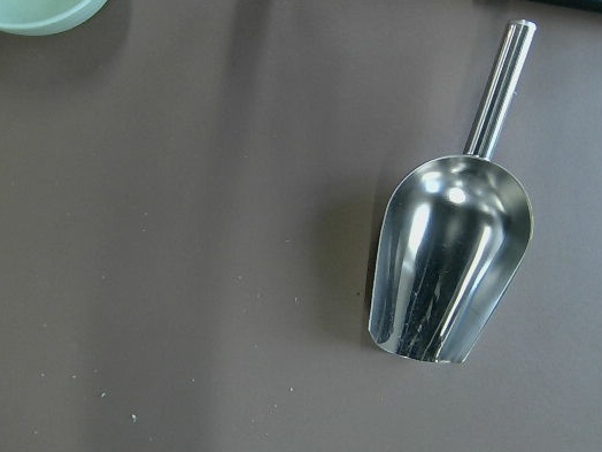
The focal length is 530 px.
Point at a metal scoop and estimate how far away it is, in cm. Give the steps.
Location: (457, 223)
Edges: (415, 169), (531, 215)
Apparent size = sqrt((531 - 415)^2 + (215 - 169)^2) = 125 px
True size ≈ 8.1 cm
Distance = focal length * true size / apparent size = 530 * 8.1 / 125 = 34.3 cm
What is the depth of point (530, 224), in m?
0.349
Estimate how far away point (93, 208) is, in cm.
38.8
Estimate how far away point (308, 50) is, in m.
0.400
